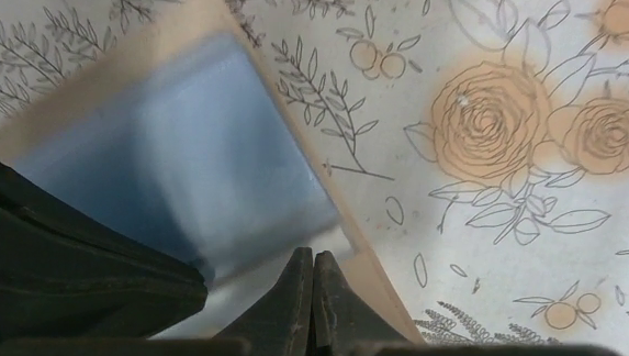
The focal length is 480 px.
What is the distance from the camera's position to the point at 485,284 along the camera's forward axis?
17.1 centimetres

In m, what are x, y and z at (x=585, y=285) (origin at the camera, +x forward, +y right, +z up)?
(0.170, 0.099, -0.039)

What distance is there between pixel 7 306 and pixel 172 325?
2.57 inches

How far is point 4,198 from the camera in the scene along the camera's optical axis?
0.10 metres

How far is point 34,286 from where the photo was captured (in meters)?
0.09

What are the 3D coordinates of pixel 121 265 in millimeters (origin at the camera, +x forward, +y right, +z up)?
(122, -50, -23)

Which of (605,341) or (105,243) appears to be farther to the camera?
(605,341)

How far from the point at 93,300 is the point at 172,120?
2.64 inches

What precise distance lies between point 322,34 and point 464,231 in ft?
0.28

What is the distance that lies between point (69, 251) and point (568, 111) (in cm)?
15.6

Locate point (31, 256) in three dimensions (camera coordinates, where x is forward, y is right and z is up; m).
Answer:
(0.092, -0.056, -0.015)

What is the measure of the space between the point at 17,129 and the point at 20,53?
2.6 centimetres

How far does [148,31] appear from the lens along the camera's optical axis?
0.16 meters

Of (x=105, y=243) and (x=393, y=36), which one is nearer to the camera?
(x=105, y=243)

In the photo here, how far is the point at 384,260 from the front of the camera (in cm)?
17.2

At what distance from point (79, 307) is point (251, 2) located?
10.7 cm

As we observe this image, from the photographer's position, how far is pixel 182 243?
0.543 ft

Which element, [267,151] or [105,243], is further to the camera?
[267,151]

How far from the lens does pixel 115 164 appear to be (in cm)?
16.2

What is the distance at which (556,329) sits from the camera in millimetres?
173

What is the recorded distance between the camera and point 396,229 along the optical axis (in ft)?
0.56
